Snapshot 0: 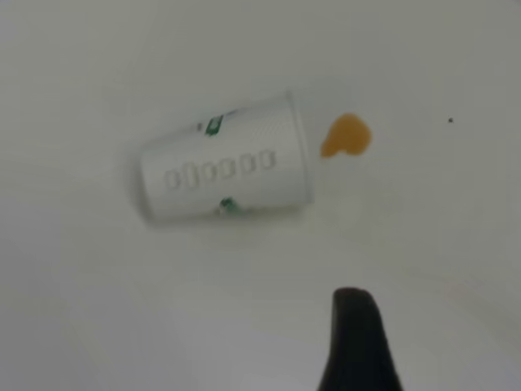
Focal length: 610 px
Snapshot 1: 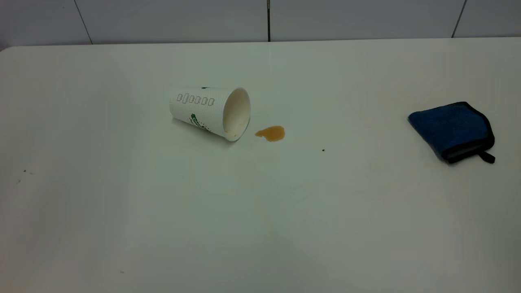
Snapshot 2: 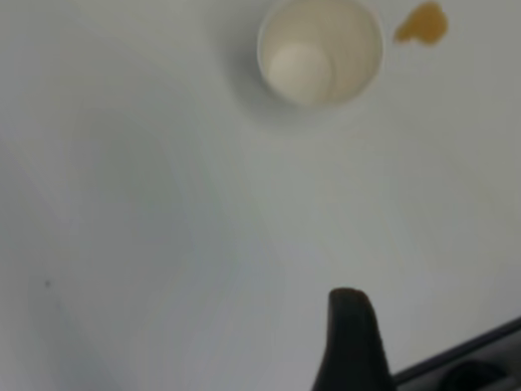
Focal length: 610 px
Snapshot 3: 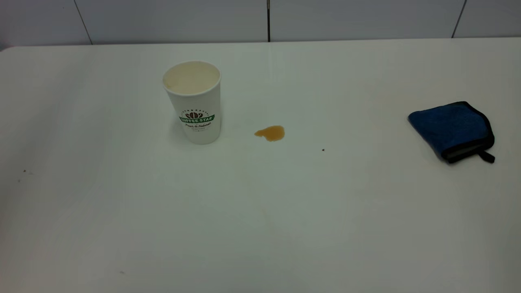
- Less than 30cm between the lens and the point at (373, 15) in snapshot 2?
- No
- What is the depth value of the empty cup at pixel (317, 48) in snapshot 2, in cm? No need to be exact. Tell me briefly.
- Estimated at 55cm.
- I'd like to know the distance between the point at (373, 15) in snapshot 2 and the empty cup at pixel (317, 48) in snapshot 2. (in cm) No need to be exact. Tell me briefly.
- 6cm
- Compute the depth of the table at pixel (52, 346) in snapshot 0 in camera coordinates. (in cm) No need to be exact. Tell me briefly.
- Maybe 46cm.
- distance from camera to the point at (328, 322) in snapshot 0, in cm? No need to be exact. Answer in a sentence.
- Its depth is about 47cm.
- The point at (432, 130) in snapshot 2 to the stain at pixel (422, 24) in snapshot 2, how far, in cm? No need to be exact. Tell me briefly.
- About 10cm apart.
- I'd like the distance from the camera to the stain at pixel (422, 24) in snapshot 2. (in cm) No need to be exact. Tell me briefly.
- Maybe 56cm.
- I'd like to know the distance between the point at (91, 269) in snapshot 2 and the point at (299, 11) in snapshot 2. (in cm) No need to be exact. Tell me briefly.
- Just about 29cm.
